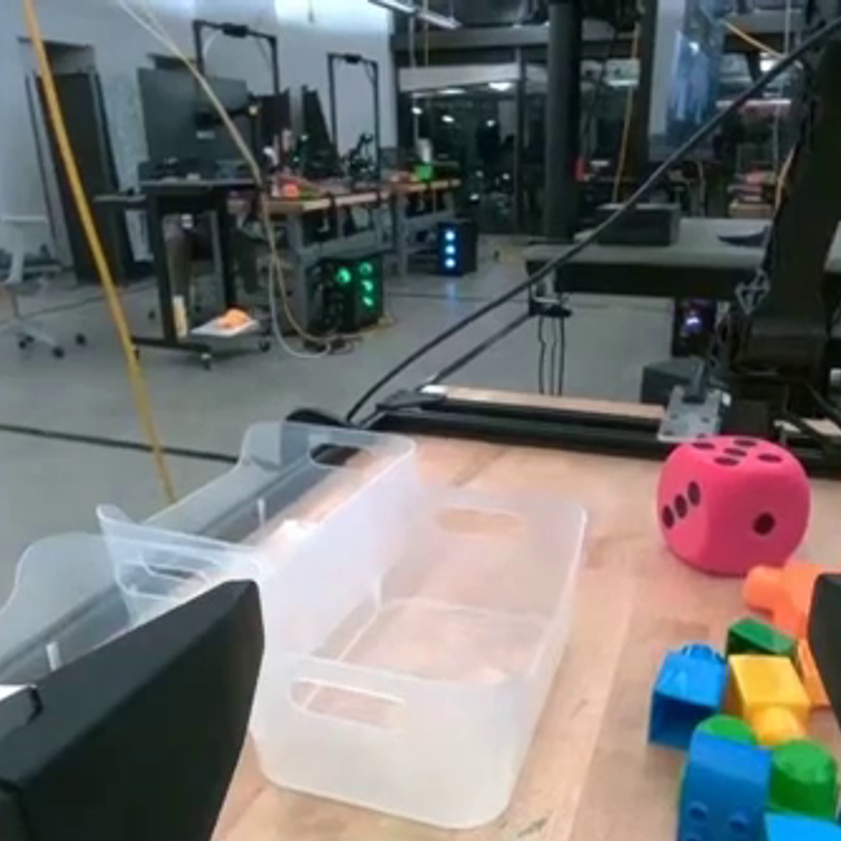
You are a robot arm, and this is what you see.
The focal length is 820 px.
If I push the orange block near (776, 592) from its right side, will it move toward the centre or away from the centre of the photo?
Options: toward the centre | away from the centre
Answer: toward the centre
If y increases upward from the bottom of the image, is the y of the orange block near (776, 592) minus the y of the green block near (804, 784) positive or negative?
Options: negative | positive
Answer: positive
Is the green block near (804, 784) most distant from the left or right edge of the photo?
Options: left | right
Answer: left
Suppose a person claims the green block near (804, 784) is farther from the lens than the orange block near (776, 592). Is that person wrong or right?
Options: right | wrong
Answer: wrong
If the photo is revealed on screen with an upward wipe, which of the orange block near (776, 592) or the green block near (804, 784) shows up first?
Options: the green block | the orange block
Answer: the green block
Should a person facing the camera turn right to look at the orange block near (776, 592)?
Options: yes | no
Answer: no
